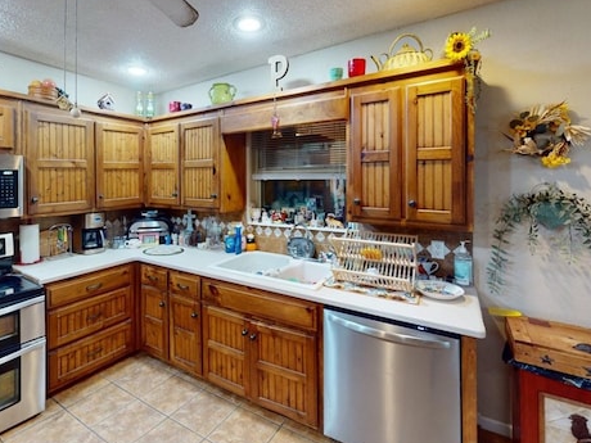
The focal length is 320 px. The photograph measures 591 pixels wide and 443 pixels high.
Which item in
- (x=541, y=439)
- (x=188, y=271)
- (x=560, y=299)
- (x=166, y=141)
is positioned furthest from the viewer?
(x=166, y=141)

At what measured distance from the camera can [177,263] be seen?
2443 millimetres

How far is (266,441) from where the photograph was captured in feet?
6.41

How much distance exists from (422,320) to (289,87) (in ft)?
6.54

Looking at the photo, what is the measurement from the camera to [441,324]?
1583mm

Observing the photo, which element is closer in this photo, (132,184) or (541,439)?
(541,439)

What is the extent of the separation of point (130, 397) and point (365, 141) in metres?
2.41

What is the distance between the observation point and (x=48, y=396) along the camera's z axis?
83.9 inches

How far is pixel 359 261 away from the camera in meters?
2.12

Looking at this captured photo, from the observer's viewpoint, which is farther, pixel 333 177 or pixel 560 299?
pixel 333 177

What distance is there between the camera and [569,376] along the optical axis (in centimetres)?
158

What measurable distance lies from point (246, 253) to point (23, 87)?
2342mm

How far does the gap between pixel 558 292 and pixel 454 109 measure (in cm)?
118

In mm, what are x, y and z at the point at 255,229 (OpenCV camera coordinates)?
(-388, 71, 2919)

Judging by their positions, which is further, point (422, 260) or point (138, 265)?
point (138, 265)

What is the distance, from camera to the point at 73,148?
2.49 metres

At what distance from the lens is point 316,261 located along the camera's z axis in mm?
2569

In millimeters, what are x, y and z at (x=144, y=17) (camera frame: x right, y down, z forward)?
(-970, -1301, 1950)

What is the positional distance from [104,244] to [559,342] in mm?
3330

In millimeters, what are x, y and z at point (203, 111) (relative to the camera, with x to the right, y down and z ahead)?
(-804, -950, 2694)

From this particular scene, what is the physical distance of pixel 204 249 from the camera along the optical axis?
3.01 m

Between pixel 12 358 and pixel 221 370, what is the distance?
1.32m

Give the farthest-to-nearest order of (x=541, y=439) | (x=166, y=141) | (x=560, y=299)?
(x=166, y=141) > (x=560, y=299) > (x=541, y=439)
